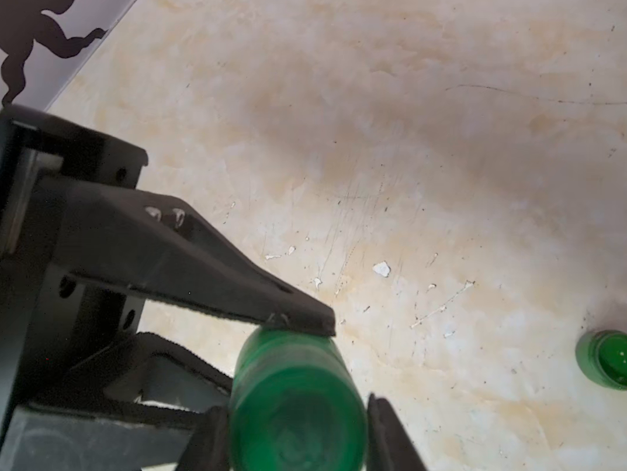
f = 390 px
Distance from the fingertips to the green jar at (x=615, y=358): 25 centimeters.
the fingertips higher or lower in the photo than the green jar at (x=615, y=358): Lower.
